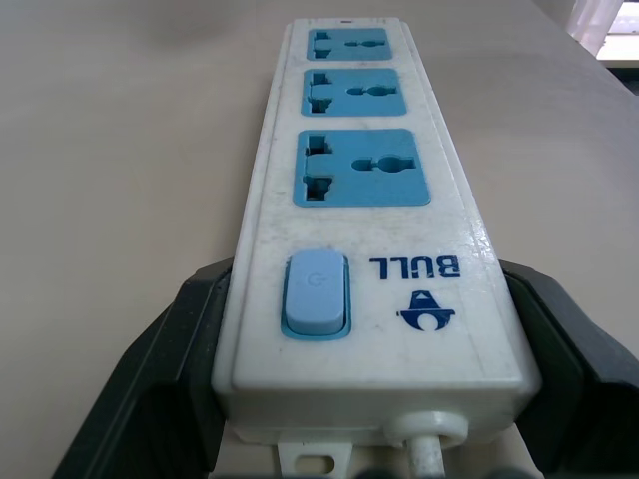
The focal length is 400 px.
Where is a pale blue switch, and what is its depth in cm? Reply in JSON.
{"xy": [317, 293], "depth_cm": 7.3}
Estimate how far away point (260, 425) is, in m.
0.075
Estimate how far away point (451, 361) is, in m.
0.067
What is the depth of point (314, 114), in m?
0.124
